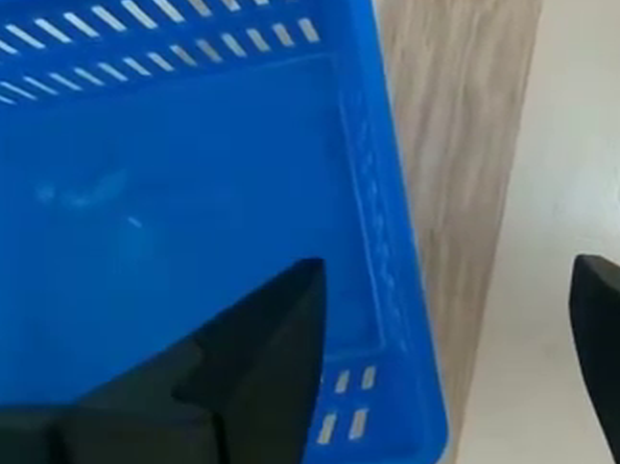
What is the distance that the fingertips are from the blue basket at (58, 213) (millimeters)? I estimate 133 mm.
